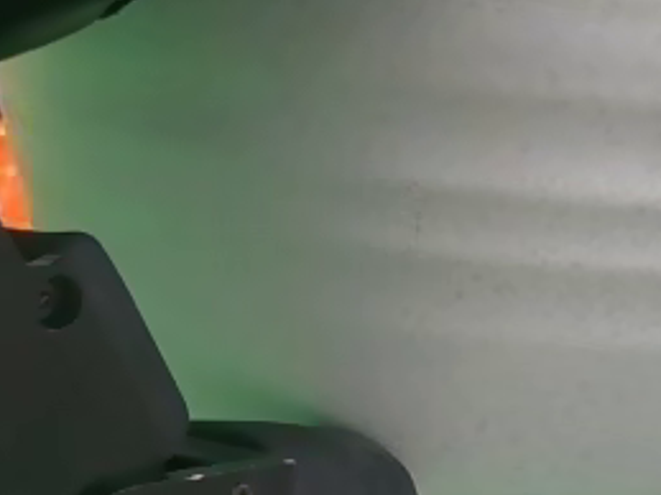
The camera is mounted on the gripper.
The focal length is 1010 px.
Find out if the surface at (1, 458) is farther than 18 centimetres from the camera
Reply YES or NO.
NO.

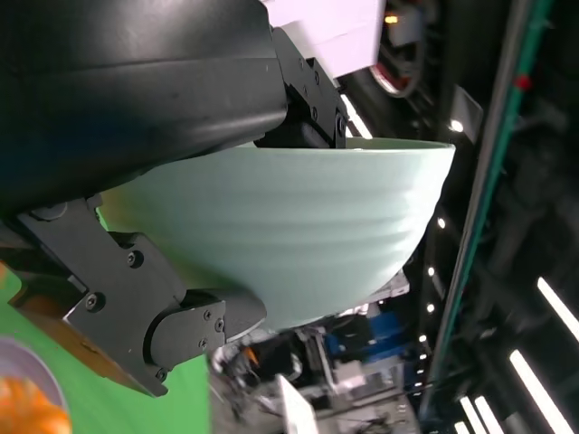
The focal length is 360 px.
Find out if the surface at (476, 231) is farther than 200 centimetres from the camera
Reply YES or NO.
YES.

